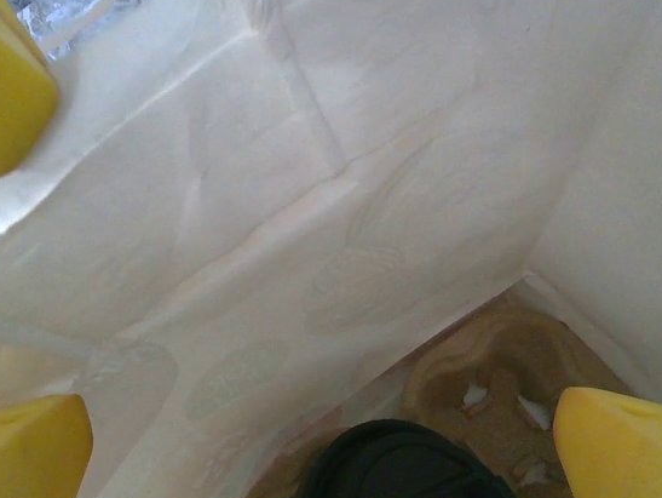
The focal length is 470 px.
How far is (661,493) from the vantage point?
0.07 metres

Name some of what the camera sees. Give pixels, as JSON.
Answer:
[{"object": "brown pulp carrier", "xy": [499, 368]}, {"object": "takeout coffee", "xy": [403, 484]}]

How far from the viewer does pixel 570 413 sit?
3.60 inches

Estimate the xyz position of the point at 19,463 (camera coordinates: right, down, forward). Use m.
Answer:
(-0.049, 0.034, 0.074)

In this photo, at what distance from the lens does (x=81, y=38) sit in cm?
45.1

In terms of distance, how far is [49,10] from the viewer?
474 mm

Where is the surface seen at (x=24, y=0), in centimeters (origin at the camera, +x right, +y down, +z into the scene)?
(-35.1, -28.5, 52.0)

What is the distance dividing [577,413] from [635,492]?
0.02 m

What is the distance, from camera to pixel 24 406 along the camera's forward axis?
0.272 ft

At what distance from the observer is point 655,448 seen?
0.07m

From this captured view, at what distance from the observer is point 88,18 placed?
45.8 centimetres

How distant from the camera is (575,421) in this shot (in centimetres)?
9.0
